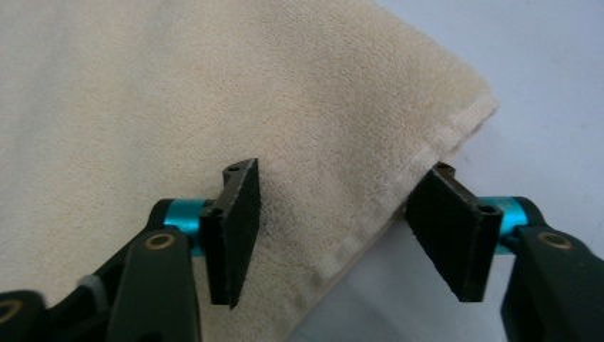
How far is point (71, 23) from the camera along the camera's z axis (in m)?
0.139

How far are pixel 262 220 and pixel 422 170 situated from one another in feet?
0.157

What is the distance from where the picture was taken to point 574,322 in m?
0.045

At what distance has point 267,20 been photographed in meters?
0.114

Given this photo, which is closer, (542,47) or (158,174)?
(158,174)

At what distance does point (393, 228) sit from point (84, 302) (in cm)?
7.6

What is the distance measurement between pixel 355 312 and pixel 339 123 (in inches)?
2.35

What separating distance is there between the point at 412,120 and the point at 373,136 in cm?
1.2

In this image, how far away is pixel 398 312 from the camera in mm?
95

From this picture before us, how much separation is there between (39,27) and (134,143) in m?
0.088

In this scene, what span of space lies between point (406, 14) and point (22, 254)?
0.170 m

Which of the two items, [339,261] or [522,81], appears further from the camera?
[522,81]

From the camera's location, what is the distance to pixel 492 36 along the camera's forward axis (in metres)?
0.128

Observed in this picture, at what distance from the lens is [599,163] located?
0.349ft

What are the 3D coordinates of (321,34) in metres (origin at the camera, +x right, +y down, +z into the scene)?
(0.007, -0.046, 0.105)

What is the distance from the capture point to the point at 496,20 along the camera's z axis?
0.430 ft

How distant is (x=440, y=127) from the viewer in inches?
3.44

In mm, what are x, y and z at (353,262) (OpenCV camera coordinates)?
(15, 26, 88)

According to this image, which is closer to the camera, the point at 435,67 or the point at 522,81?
the point at 435,67

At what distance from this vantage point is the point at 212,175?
10.0cm

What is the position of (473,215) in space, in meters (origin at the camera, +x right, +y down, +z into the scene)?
(0.036, 0.010, 0.065)
